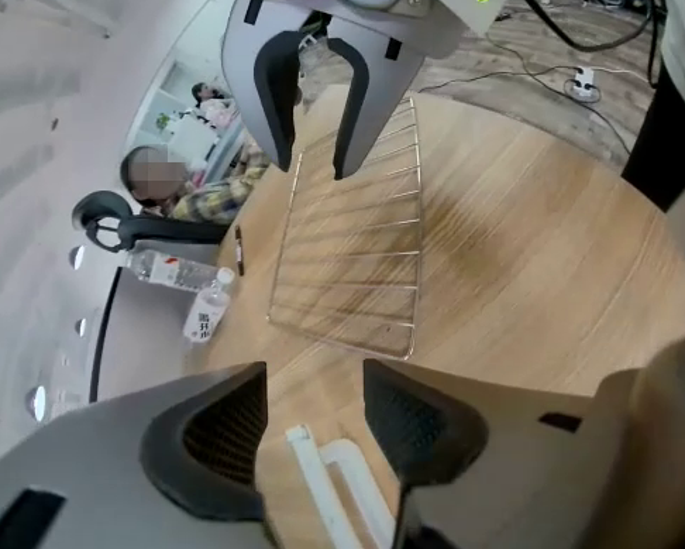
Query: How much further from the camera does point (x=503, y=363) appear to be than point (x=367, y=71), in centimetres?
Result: 4 cm
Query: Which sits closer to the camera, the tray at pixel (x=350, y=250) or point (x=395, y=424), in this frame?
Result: point (x=395, y=424)
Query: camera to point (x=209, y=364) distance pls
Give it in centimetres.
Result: 39 cm
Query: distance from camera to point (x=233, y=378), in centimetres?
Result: 7 cm
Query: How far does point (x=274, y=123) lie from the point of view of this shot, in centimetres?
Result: 11 cm
